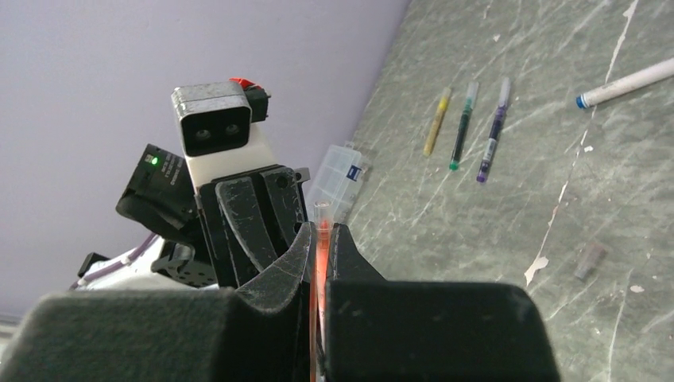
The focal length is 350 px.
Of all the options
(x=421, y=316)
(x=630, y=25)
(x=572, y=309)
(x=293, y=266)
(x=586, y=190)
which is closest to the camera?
(x=421, y=316)

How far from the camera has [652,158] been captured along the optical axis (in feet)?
0.986

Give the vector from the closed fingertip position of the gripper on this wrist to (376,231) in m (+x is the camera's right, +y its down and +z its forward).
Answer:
(0.062, 0.053, 0.443)

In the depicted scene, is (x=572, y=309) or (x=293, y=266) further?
(x=572, y=309)

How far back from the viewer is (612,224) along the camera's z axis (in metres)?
0.307

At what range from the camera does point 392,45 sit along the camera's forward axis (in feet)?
2.774

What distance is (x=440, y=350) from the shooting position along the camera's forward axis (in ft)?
0.102

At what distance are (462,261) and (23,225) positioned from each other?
69.7 centimetres

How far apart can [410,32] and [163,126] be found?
1.811 feet

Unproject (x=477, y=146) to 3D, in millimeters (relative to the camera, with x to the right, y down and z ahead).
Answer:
(185, -59, 474)

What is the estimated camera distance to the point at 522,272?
35.7cm

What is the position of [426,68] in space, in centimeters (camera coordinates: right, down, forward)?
(15.8, -22.8, 65.3)

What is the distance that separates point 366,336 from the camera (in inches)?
1.26

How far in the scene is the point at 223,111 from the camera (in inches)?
8.10

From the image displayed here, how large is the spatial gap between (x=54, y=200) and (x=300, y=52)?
0.536 m

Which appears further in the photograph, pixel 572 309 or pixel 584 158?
pixel 584 158

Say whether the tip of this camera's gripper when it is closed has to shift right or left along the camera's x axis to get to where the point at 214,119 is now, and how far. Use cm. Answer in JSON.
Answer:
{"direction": "left", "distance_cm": 7.2}

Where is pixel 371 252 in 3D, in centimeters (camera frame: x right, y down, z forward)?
(4.8, 10.6, 58.1)

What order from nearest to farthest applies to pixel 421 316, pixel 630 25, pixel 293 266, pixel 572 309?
pixel 421 316 → pixel 293 266 → pixel 572 309 → pixel 630 25

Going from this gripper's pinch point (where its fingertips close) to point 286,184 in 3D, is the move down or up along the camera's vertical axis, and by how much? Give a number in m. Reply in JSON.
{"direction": "up", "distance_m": 0.022}

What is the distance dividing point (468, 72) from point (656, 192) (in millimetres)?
327

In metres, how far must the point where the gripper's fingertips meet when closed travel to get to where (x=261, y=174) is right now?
0.094

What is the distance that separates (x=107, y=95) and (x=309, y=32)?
0.410m

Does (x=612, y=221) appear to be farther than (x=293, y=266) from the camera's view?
Yes

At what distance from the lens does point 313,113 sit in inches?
30.58

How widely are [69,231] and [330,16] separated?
66.4 cm

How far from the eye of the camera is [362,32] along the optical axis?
804 millimetres
